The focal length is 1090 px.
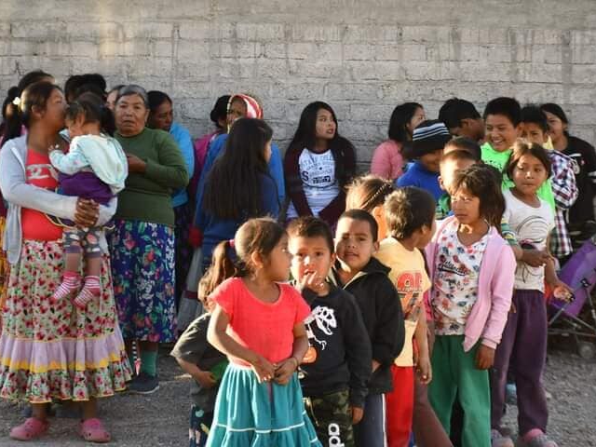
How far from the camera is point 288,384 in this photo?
4.17 metres

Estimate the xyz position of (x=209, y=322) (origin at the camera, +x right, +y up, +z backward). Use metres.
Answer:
(-0.35, -0.39, -4.30)

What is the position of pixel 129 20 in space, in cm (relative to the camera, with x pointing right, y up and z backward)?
(-124, 150, -803)

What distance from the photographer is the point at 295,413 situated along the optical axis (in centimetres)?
416

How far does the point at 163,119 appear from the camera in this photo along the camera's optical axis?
7612mm

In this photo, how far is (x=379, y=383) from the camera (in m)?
4.66

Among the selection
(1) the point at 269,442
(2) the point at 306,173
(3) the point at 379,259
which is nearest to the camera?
(1) the point at 269,442

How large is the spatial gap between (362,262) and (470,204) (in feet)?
3.02

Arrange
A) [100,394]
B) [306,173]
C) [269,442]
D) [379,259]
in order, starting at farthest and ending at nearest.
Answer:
[306,173]
[100,394]
[379,259]
[269,442]

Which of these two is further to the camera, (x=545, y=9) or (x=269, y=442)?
(x=545, y=9)

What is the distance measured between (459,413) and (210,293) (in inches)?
74.6

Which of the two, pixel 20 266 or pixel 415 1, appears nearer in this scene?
pixel 20 266

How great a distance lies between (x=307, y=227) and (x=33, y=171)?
80.4 inches

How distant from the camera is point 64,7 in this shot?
8.02 metres

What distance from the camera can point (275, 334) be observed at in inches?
165

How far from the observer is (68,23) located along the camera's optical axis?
26.3 ft

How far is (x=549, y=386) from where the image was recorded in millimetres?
7304

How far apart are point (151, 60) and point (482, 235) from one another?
3559 millimetres

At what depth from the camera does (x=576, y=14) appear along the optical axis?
27.4ft

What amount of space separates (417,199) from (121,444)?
6.97 ft

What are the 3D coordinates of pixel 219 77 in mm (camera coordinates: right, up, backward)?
(-585, 1083, -8087)

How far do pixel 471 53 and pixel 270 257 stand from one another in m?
4.57

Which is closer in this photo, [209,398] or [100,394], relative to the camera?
[209,398]
